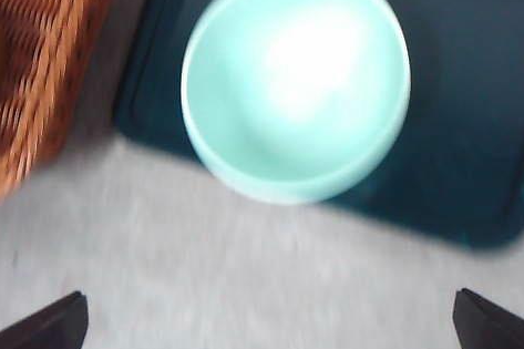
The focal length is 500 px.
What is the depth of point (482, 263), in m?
0.284
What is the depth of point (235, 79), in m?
0.302
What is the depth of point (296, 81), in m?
0.314
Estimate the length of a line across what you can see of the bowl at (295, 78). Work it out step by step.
Physical size ≈ 12.0 cm
Opposite edges: (181, 81), (410, 81)
Size in the image = 410 - 181 = 229 px
